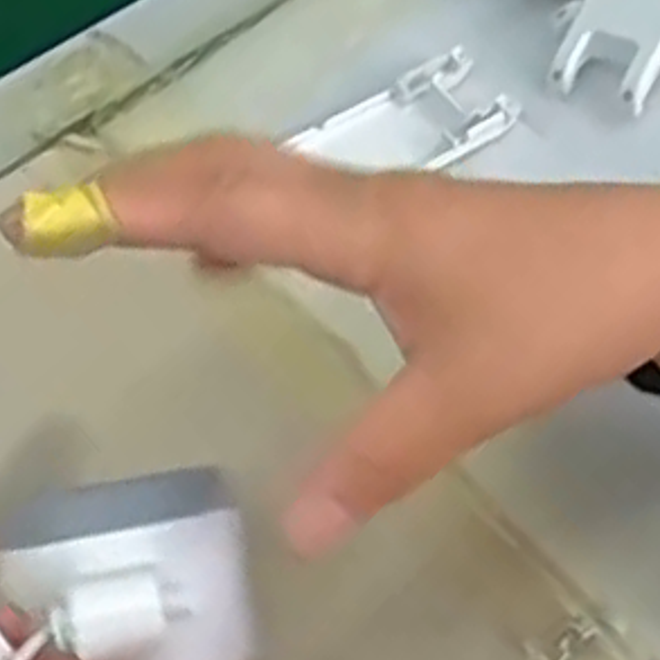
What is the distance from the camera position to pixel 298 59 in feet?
1.66

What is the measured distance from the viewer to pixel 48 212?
28.9 centimetres

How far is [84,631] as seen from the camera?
0.941 feet

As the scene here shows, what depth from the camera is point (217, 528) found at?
0.33 m

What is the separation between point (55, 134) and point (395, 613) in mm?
223

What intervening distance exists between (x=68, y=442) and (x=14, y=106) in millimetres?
144

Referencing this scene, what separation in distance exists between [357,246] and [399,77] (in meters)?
0.22

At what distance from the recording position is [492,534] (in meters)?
0.40

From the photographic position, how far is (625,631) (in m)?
0.39

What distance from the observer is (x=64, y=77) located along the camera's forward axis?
0.51 meters

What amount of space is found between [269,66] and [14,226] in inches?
9.15

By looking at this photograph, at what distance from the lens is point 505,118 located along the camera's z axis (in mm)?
474

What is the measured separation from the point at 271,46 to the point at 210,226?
0.23 metres

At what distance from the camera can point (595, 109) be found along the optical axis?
483 mm

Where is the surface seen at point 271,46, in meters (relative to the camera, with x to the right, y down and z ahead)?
(-0.022, -0.111, 0.506)

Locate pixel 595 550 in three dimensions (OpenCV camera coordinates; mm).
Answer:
(84, 70, 401)

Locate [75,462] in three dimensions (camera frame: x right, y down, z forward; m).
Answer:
(-0.081, 0.042, 0.425)

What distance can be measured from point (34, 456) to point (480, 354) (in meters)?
0.19
